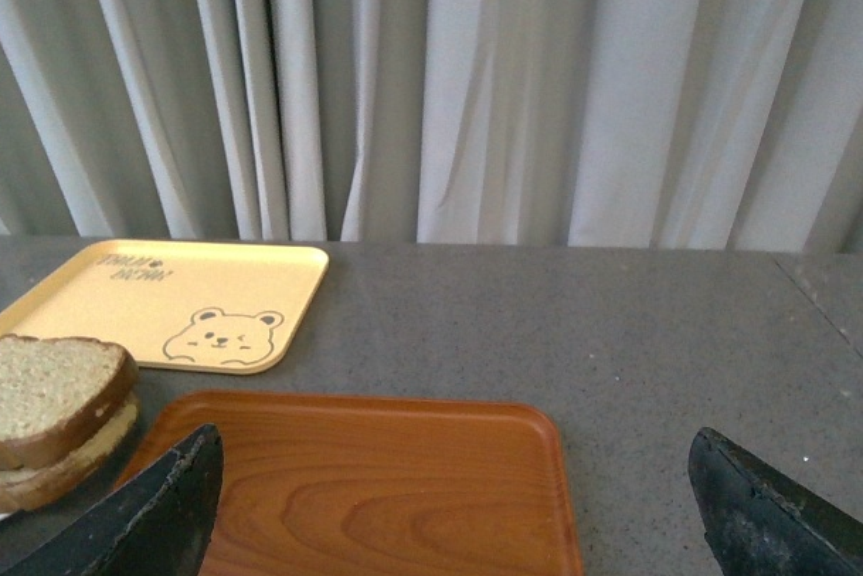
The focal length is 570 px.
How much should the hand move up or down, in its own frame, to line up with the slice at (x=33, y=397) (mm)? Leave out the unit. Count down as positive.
158

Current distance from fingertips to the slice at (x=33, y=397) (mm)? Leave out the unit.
365

